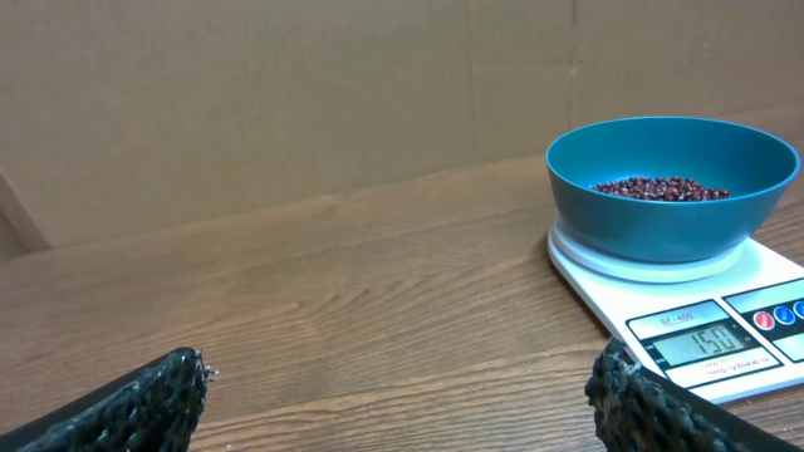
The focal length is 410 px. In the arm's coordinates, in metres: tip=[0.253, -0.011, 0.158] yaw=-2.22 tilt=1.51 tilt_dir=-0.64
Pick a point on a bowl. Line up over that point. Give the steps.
Bowl: at (721, 152)
Going straight down, the gripper lands: below the picture
Error right in the picture ≈ 0.263 m
Error up in the picture ≈ 0.267 m
Picture right, in the arm's axes = (cos(yaw), sin(yaw)) = (cos(-2.22), sin(-2.22)) = (-0.605, -0.797)
Picture up, in the arm's axes = (-sin(yaw), cos(yaw)) = (0.797, -0.605)
Move = error right × picture right + error up × picture up = 0.263 × (-0.605, -0.797) + 0.267 × (0.797, -0.605) = (0.054, -0.371) m
New position = tip + move = (0.253, -0.011) + (0.054, -0.371) = (0.307, -0.382) m
Distance to move = √(0.054² + (-0.371)²) = 0.375 m
Lined up before the move (within 0.02 m)? 0.375 ≥ 0.02, so no
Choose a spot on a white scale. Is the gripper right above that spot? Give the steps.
White scale: at (705, 318)
Going straight down, the gripper lands: below the picture
Error right in the picture ≈ 0.187 m
Error up in the picture ≈ 0.144 m
Picture right, in the arm's axes = (cos(yaw), sin(yaw)) = (cos(-2.22), sin(-2.22)) = (-0.605, -0.797)
Picture up, in the arm's axes = (-sin(yaw), cos(yaw)) = (0.797, -0.605)
Move = error right × picture right + error up × picture up = 0.187 × (-0.605, -0.797) + 0.144 × (0.797, -0.605) = (0.002, -0.236) m
New position = tip + move = (0.253, -0.011) + (0.002, -0.236) = (0.255, -0.247) m
Distance to move = √(0.002² + (-0.236)²) = 0.236 m
Lined up (within 0.02 m)? 0.236 ≥ 0.02, so no
